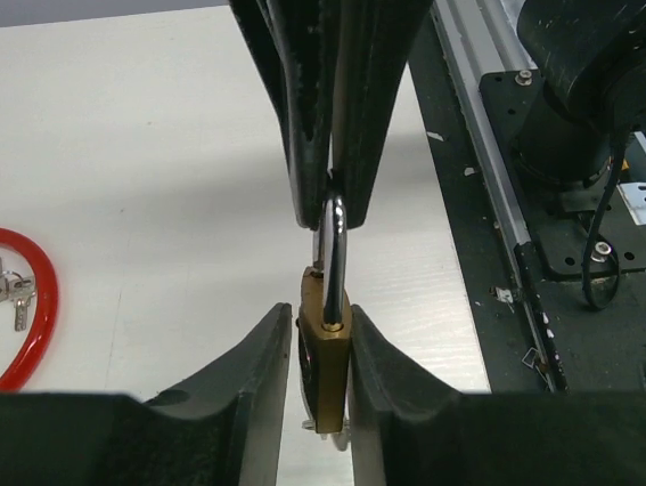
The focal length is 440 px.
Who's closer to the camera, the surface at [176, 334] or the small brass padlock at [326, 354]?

small brass padlock at [326, 354]

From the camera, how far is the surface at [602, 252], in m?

0.286

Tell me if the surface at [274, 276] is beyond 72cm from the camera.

no

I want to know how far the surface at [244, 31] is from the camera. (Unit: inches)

4.3

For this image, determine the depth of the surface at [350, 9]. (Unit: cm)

7.5

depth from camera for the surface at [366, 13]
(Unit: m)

0.075

